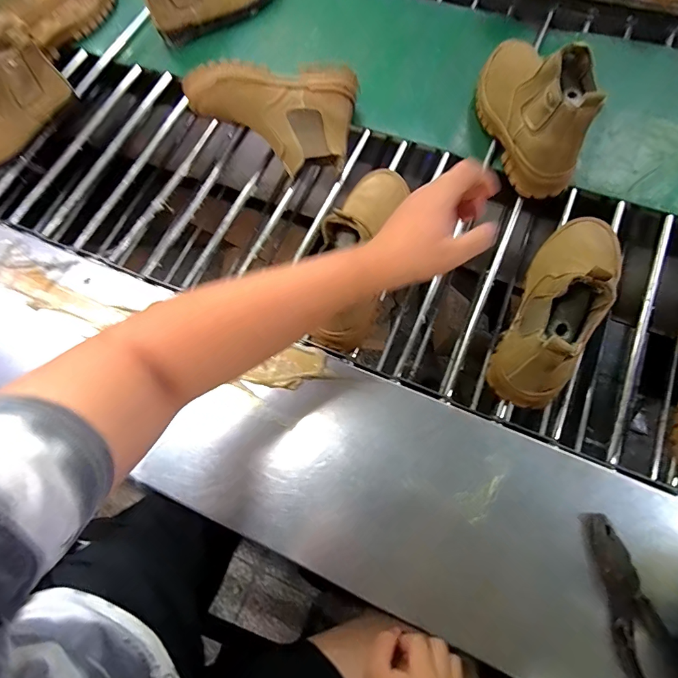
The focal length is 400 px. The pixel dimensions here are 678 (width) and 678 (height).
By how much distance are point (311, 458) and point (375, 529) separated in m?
0.110

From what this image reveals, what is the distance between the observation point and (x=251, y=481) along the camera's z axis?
49.4cm

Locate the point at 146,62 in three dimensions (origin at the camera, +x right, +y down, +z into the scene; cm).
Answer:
(-40.8, -58.7, 84.3)

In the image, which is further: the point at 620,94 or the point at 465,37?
the point at 465,37

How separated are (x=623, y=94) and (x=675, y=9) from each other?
7.73 inches

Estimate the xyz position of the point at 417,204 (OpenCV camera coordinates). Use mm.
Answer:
(69, -118, 349)

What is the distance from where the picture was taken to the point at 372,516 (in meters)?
0.464

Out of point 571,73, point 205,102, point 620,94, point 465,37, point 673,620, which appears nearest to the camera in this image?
point 673,620

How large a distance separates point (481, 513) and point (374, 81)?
765 millimetres

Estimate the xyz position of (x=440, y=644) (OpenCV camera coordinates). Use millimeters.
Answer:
(105, 317, 412)

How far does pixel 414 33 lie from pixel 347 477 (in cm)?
88.0

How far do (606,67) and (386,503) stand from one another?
87.5cm

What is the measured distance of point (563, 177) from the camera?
0.601m

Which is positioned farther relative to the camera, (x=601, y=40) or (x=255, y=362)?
(x=601, y=40)

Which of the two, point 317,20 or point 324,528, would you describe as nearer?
point 324,528

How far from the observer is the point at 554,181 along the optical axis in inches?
23.89

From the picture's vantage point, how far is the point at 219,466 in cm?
50.0

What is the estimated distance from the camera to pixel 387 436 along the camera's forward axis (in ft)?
1.606

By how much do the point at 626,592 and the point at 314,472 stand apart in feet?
1.155

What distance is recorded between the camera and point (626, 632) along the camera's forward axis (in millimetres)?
398

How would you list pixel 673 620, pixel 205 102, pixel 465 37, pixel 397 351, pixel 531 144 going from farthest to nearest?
1. pixel 397 351
2. pixel 465 37
3. pixel 205 102
4. pixel 531 144
5. pixel 673 620

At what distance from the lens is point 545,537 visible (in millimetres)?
455

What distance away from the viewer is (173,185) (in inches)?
28.14
